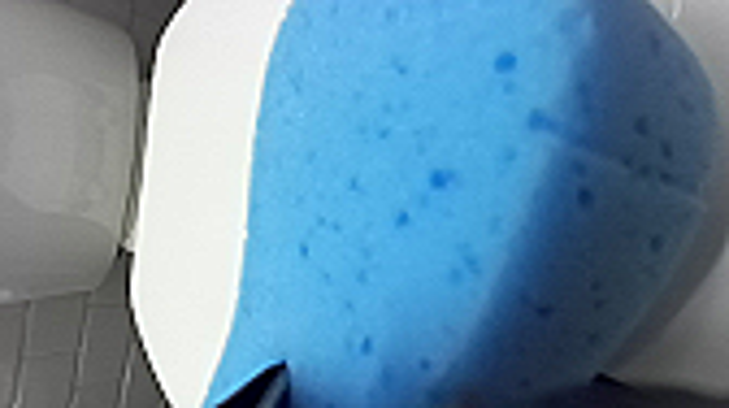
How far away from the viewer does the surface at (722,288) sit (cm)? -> ~8.8 cm
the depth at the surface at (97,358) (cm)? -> ~68.0 cm
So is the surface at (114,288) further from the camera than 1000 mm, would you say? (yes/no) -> no
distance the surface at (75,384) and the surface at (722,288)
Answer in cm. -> ~86.9 cm
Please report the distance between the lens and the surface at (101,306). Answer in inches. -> ~26.1 in
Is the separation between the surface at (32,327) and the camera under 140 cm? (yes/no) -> yes
